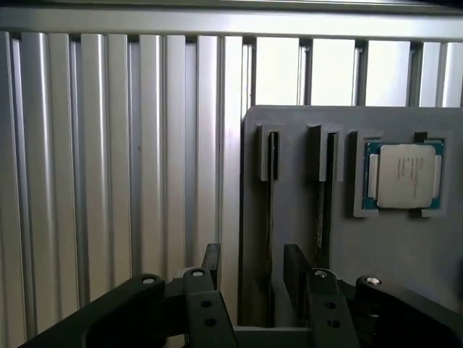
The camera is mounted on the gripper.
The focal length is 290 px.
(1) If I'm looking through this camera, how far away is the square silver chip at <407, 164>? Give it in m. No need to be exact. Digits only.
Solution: 0.19
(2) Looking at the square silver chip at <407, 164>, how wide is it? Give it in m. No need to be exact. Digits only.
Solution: 0.04
